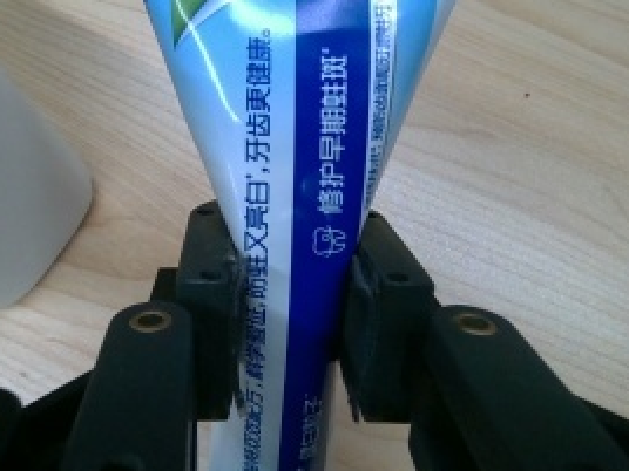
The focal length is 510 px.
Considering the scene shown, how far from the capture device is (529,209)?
0.671 ft

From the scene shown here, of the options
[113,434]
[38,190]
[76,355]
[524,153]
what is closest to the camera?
[113,434]

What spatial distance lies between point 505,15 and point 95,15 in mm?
177

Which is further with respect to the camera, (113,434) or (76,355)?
(76,355)

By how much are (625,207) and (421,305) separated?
16.7cm

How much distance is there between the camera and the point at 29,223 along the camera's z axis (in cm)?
15.4

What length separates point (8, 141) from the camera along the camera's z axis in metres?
0.125

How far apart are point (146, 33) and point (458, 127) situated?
0.137m

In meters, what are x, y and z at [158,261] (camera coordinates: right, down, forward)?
(-0.060, 0.010, 0.191)

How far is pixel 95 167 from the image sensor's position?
0.198 metres

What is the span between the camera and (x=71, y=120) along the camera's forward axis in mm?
202

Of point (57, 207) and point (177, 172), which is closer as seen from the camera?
point (57, 207)

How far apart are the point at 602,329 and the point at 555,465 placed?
16.5cm

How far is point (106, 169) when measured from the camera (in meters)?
0.198

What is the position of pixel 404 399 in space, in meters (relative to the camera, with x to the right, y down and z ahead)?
(0.013, 0.025, 0.080)

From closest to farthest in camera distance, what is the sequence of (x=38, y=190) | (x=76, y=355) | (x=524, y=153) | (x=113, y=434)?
(x=113, y=434)
(x=38, y=190)
(x=76, y=355)
(x=524, y=153)

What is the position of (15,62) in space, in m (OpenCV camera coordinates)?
(-0.132, -0.077, 0.207)

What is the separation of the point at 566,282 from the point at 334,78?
0.162 metres

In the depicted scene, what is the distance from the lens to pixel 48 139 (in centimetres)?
14.7

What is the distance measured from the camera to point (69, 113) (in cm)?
20.3

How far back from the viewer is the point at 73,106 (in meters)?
0.204

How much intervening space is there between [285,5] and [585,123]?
7.32 inches

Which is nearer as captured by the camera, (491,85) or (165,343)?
(165,343)
